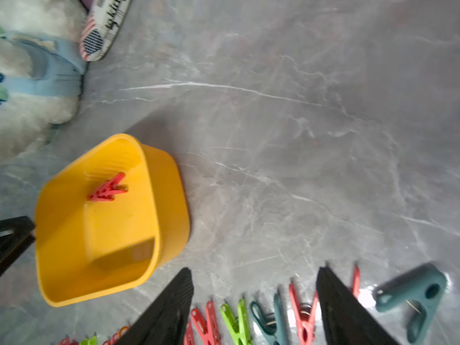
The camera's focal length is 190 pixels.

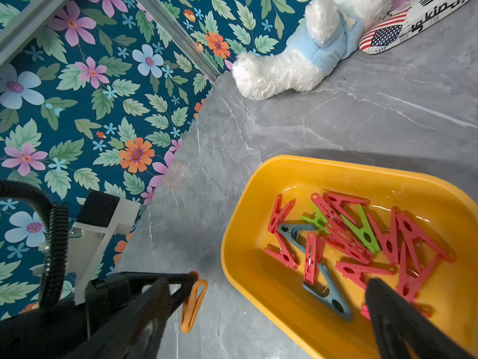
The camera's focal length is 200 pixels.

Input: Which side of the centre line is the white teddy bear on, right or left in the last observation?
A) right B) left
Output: A) right
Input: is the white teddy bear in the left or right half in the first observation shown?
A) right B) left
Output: B) left
